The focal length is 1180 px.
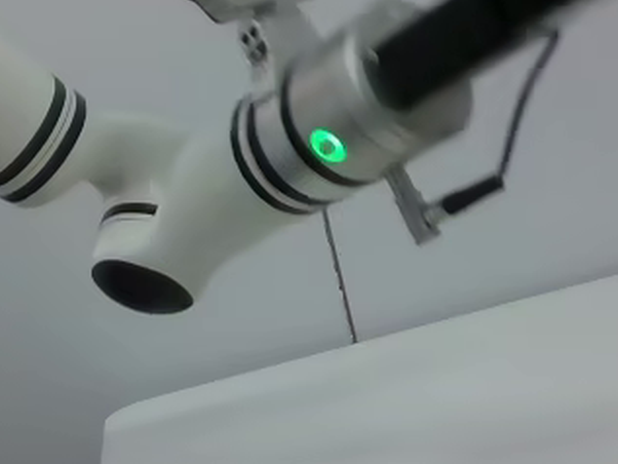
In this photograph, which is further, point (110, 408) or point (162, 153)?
point (110, 408)

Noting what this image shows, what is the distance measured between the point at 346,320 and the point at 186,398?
0.133 m

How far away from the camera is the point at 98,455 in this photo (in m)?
0.873

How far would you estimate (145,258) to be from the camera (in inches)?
21.15

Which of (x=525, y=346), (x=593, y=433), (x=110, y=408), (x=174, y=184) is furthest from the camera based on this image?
(x=110, y=408)

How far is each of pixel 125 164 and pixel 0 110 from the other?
0.066 meters

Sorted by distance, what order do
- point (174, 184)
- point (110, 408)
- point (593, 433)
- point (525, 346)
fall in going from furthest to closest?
point (110, 408) > point (525, 346) > point (593, 433) > point (174, 184)

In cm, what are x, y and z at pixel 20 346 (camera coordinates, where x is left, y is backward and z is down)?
(20.8, -85.1, 8.2)

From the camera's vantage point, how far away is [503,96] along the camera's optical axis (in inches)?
34.08

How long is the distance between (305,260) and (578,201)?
0.683 feet

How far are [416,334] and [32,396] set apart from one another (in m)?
0.283

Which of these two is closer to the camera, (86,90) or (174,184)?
(174,184)

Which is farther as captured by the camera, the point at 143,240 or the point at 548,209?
the point at 548,209

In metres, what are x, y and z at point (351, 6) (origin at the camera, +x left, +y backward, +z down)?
(-0.031, -0.842, -0.161)

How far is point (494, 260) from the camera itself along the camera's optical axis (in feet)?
2.895

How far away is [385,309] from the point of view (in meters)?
0.878

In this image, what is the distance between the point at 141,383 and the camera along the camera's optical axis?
867 millimetres

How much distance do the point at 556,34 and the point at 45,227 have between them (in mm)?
394

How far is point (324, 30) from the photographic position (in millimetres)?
843

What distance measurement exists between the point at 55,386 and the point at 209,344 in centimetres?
11.6

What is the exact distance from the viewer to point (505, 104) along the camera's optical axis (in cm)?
86.6

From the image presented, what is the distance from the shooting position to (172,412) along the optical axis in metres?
0.814

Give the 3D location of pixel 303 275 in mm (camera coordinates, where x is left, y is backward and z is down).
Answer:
(4, -870, 32)
